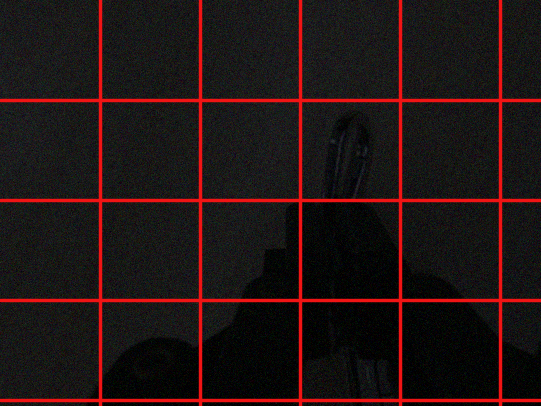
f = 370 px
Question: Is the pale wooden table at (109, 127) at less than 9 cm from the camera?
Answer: Nope.

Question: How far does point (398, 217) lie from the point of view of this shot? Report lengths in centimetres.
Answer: 11.2 cm.

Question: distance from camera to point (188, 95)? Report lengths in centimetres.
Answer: 12.7 cm.

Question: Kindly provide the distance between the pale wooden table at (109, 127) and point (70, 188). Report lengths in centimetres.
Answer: 2.6 cm.

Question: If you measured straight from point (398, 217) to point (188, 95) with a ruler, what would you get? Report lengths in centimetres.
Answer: 8.1 cm.

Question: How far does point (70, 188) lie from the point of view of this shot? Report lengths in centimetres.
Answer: 13.6 cm.

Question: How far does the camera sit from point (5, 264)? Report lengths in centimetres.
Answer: 14.1 cm.

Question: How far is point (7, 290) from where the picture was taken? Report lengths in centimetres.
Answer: 14.1 cm.

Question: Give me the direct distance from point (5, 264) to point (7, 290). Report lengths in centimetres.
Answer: 0.9 cm.

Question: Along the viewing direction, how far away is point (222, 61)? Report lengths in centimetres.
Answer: 12.5 cm.

